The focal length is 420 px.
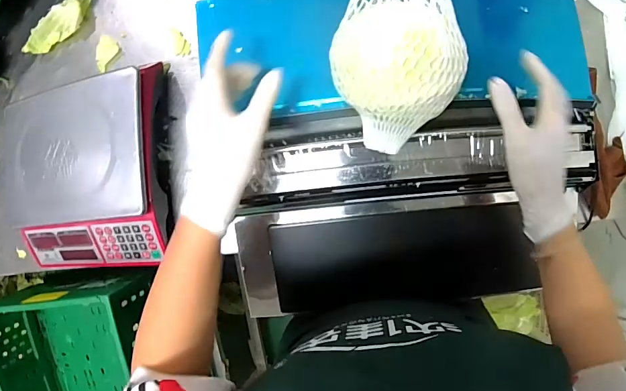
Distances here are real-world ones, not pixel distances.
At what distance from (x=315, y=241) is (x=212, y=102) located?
0.25 m

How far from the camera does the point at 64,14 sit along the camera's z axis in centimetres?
65.7

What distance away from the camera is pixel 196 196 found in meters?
0.37

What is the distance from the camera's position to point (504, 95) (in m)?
0.33

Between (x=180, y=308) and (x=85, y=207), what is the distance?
0.32m

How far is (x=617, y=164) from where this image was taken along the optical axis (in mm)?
535

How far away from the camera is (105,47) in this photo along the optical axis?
64.8 cm

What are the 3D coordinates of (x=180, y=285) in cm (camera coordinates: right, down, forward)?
(-12.0, 7.9, 35.2)

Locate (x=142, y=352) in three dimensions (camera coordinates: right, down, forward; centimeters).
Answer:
(-16.5, 14.7, 35.3)

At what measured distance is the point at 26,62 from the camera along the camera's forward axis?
0.67 metres

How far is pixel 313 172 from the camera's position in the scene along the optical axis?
0.60m

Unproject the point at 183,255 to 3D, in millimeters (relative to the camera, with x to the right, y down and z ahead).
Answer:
(-119, 53, 362)

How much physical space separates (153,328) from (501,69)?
470 millimetres

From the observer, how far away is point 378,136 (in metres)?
0.41

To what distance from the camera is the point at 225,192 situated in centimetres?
35.9
